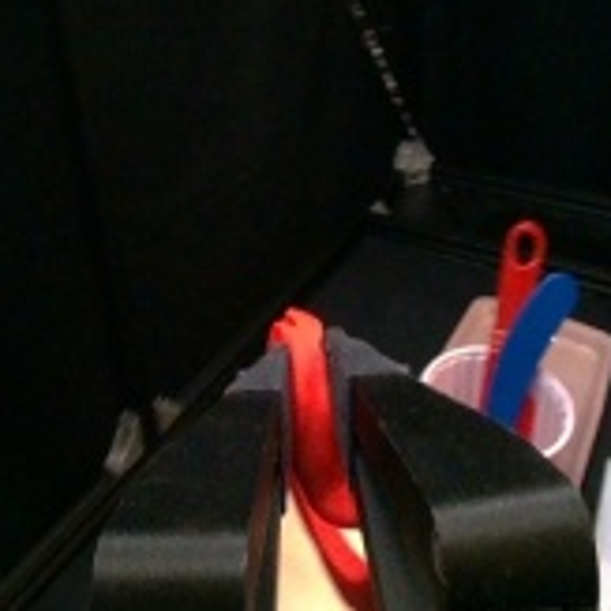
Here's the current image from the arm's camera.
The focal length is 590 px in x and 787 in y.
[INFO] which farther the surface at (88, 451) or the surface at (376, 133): surface at (376, 133)
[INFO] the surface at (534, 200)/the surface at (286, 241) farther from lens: surface at (534, 200)
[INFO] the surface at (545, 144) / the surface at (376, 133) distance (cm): 25.0
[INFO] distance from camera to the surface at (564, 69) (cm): 80.3
